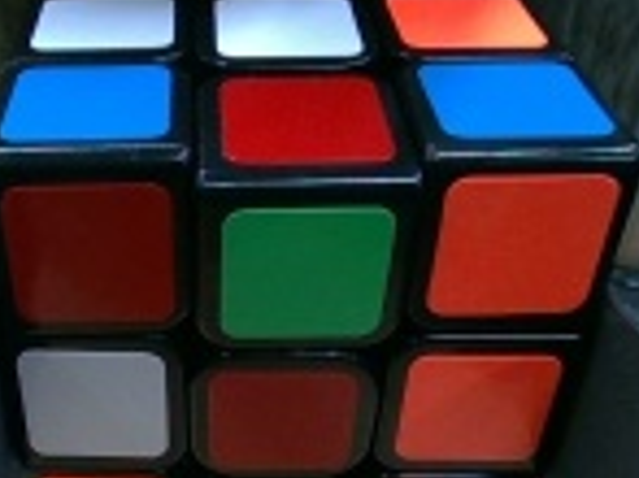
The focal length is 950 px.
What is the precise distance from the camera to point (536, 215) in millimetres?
86

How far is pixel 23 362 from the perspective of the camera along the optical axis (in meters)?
0.090

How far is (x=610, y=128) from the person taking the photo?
86mm

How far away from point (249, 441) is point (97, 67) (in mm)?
40

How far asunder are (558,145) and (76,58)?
45 millimetres

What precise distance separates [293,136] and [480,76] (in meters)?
0.019

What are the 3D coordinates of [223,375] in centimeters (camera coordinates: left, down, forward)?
(1.0, 1.3, 9.2)

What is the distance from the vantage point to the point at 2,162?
7.9 centimetres

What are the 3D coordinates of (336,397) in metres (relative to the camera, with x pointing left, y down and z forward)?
(-0.001, 0.016, 0.094)

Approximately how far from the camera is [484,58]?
95 millimetres

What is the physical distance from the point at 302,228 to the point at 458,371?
2.3 cm

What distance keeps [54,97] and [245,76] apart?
1.9 cm

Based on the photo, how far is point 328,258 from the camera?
0.086 meters

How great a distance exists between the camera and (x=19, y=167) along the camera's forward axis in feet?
0.259

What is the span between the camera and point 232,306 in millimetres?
87

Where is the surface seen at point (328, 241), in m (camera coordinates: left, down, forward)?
(0.000, 0.000, 0.085)

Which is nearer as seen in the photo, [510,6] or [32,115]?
[32,115]

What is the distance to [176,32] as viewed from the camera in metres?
0.096
